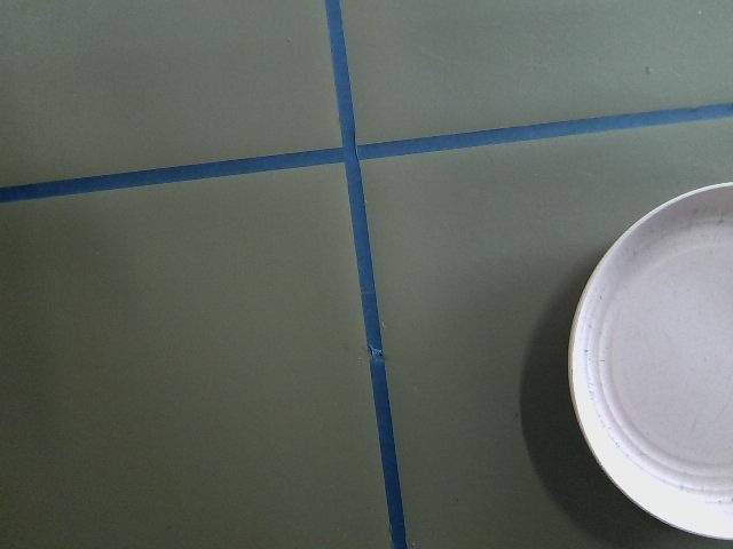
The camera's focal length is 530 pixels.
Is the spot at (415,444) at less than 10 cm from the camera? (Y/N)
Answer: N
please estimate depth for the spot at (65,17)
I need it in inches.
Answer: 14 in
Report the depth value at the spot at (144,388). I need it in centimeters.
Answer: 36 cm
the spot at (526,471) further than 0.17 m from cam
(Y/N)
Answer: Y
